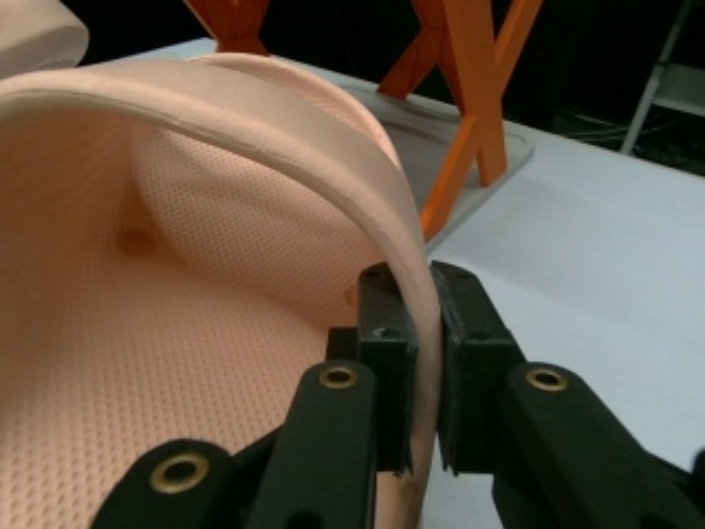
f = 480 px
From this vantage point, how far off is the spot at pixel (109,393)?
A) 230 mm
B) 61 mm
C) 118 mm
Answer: C)
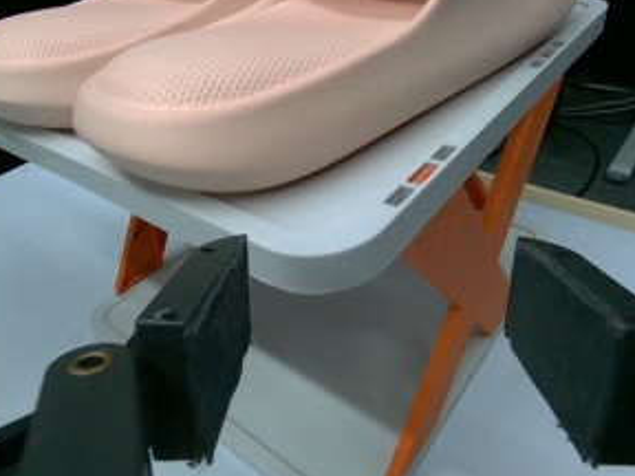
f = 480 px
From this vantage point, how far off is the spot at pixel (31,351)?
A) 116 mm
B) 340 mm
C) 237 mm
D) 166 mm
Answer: B)
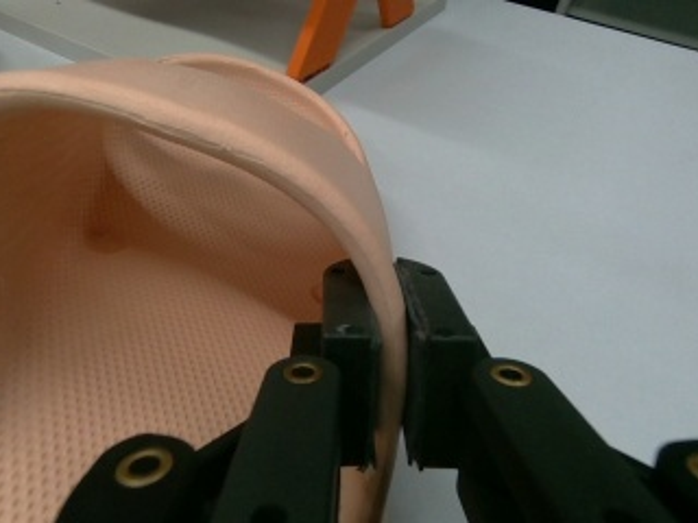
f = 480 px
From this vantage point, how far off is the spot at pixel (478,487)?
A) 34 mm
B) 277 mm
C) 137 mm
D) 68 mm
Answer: D)
